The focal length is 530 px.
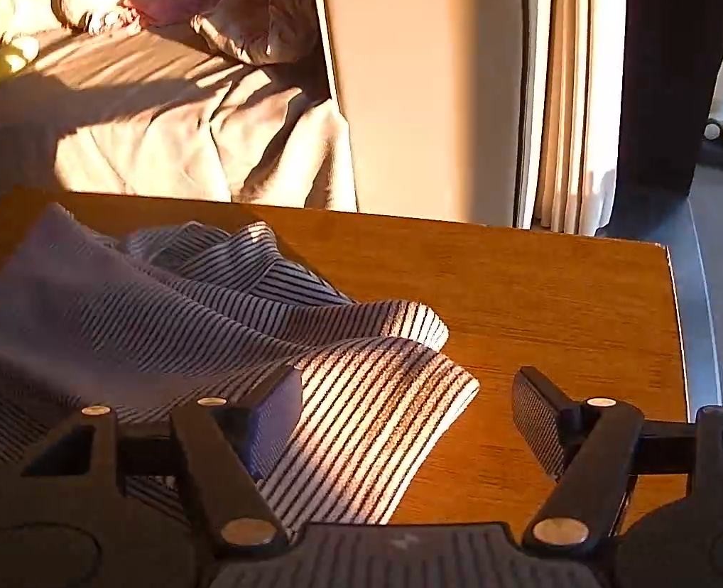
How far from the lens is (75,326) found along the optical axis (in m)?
0.255

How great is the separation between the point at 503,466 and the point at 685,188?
3.839ft

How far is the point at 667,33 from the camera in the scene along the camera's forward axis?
0.824 m

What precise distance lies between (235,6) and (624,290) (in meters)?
0.797

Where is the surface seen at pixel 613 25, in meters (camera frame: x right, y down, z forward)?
(0.428, -0.457, 0.755)

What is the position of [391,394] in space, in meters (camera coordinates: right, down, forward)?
(0.010, 0.034, 0.176)

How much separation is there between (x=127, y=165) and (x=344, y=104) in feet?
1.347

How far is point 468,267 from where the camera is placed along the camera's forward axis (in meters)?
0.306

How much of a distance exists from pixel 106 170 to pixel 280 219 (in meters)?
0.634

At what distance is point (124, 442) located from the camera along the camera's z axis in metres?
0.085

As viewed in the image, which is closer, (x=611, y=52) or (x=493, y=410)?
(x=493, y=410)

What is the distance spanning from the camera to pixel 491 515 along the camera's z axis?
20.5cm

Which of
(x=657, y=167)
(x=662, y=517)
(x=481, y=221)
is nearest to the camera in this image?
(x=662, y=517)

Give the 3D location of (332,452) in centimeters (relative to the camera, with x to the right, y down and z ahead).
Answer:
(-1.0, 5.1, 16.7)

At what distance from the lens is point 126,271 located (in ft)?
0.898

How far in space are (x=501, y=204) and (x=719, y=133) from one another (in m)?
1.026

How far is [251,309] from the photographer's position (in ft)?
0.827

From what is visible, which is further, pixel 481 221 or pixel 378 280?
pixel 481 221

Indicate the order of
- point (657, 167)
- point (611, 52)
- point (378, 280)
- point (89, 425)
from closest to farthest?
point (89, 425) < point (378, 280) < point (611, 52) < point (657, 167)

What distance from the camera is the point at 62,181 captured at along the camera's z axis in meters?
0.910

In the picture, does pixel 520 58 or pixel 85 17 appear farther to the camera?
pixel 85 17

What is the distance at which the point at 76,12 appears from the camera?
1.174 metres

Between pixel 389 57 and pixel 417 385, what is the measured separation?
479 millimetres
